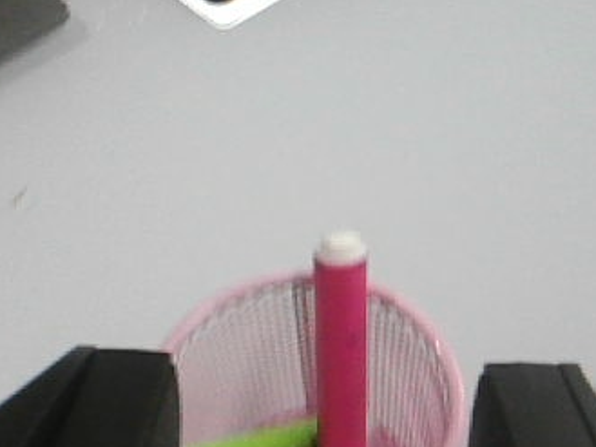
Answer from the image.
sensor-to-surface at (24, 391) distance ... 103 millimeters
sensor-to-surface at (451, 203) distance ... 406 millimeters
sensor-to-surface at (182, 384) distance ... 265 millimeters
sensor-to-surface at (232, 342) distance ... 279 millimeters
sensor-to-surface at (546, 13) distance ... 479 millimeters
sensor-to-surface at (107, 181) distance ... 427 millimeters
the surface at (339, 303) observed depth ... 231 millimeters
